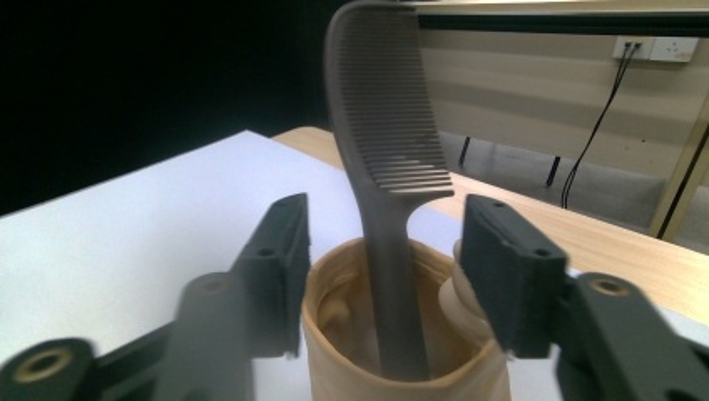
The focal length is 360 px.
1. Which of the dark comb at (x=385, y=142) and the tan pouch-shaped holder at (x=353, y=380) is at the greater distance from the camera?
the dark comb
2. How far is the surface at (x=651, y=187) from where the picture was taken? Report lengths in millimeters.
1462 mm
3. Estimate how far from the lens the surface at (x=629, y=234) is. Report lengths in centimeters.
29.6 cm
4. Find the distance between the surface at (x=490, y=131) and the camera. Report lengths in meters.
1.426 m
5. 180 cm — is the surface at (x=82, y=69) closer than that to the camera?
yes
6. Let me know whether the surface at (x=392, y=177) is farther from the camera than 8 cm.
yes
